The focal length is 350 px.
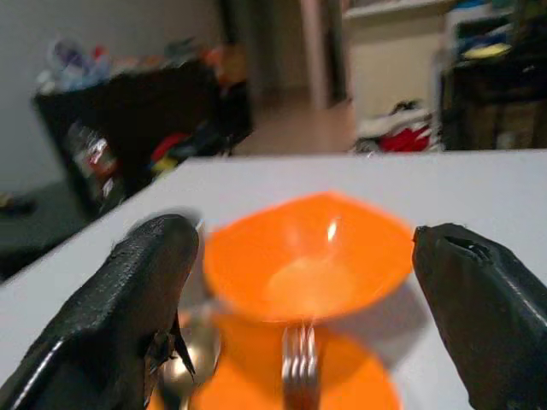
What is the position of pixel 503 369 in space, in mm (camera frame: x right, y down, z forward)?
(43, 31, 65)

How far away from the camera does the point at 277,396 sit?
0.797 ft

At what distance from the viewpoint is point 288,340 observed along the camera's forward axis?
0.868ft

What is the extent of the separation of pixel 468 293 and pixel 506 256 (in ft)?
0.035

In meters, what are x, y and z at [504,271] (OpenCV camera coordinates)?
(0.045, 0.013, 0.068)

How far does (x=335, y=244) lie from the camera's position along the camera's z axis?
37.5 centimetres

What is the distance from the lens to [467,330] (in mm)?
76

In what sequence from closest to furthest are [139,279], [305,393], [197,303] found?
[139,279], [305,393], [197,303]

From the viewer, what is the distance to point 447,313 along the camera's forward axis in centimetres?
8.4

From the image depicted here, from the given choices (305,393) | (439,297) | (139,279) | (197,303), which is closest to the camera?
(139,279)

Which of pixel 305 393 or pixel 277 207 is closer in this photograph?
pixel 305 393

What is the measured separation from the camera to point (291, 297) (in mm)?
336

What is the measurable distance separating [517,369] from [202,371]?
0.760 feet

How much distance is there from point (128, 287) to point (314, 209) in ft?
1.104

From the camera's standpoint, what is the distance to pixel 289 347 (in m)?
0.261

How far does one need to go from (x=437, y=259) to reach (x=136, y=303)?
0.230 feet

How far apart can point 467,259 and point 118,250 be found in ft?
0.244

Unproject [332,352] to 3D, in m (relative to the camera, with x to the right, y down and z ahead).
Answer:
(0.043, 0.109, 0.261)

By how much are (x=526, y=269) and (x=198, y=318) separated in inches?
11.11

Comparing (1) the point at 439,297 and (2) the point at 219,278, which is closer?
(1) the point at 439,297

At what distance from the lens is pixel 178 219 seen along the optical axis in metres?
0.092

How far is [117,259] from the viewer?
7.0cm

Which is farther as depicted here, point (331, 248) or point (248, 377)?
point (331, 248)
